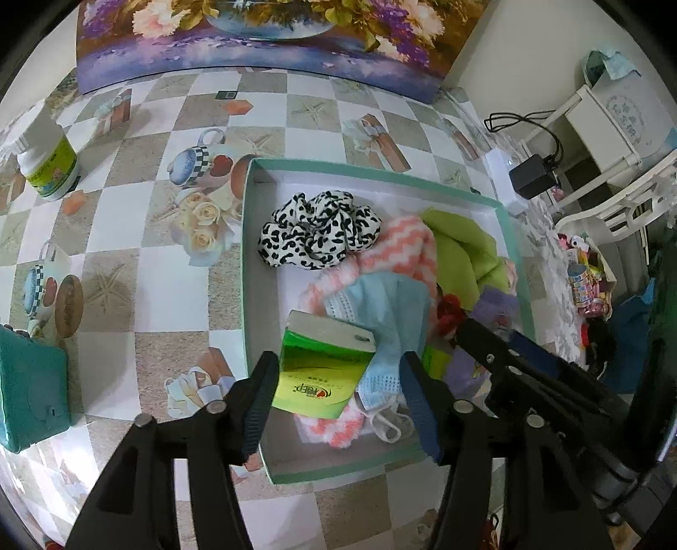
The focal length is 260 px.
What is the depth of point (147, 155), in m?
0.176
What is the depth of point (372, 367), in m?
0.153
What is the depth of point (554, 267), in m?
0.351
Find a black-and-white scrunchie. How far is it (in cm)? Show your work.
Position in the image: (313, 233)
Edges: (260, 234), (380, 226)
Apparent size = sqrt((380 - 260)**2 + (234 - 226)**2) = 120 px
Physical size ~ 8.6 cm
Distance = focal length * physical size / apparent size = 260 * 8.6 / 120 = 18.6 cm
